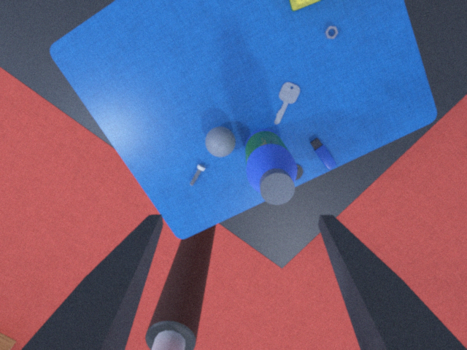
If I want the fingers aimed exactly at the nut, how do I shift them without going forward? Tell me briefly. Answer: Shift 11.5 centimetres to the right and 9.0 centimetres up.
What's the approach-axis offset to the ball from the fingertips? Tell me briefly. Answer: About 18.7 centimetres along the axis.
From the wrist camera's point of view, how high or low is the key seen at <287, 98> relative to the gripper's aim? Tell me briefly. Answer: Just 1.3 centimetres up.
pointing line of jaws within 2 centimetres of the ball
Answer yes or no. Answer: no
